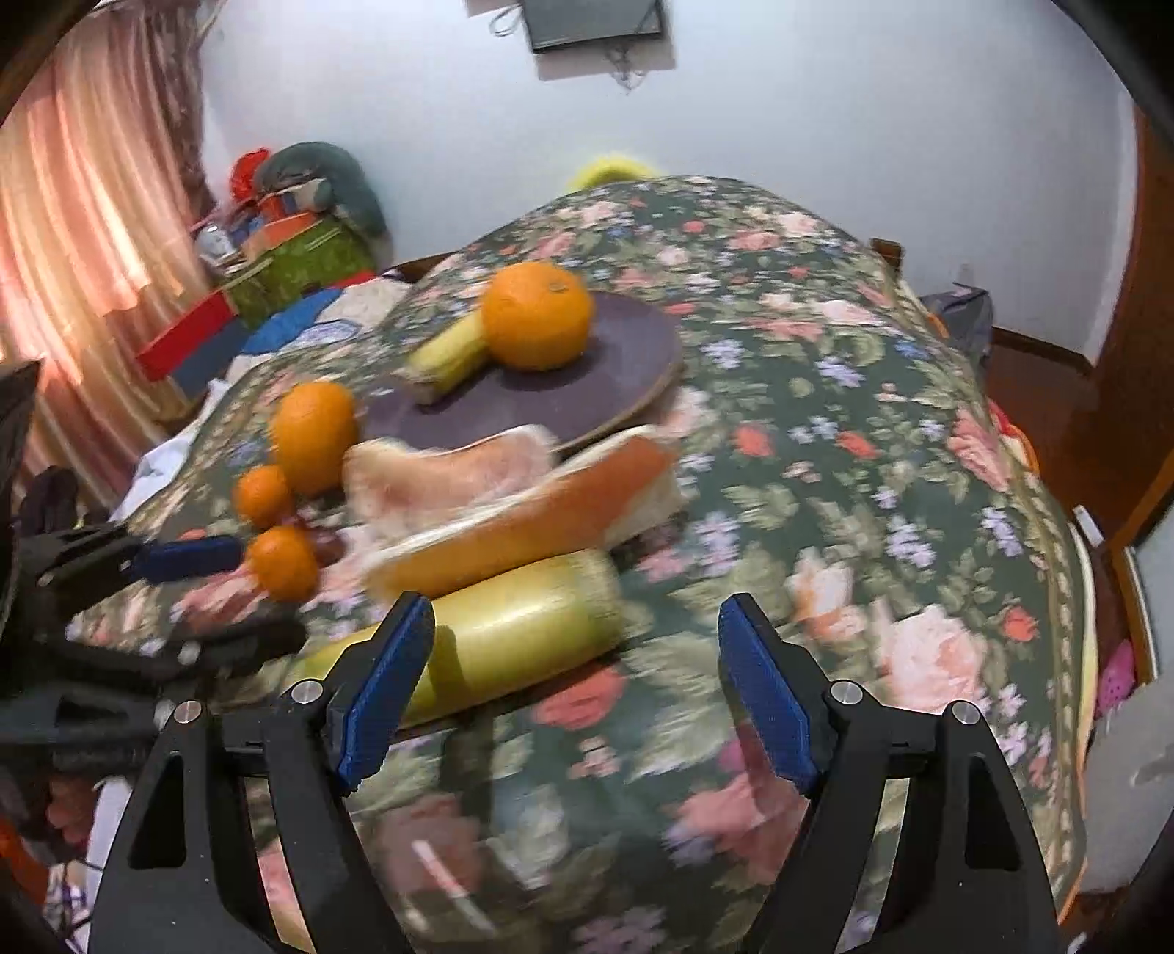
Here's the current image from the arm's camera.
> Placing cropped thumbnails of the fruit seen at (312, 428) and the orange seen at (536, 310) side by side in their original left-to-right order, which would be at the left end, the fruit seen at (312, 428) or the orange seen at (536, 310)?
The fruit.
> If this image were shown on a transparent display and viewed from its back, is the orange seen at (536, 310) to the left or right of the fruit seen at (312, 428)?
Left.
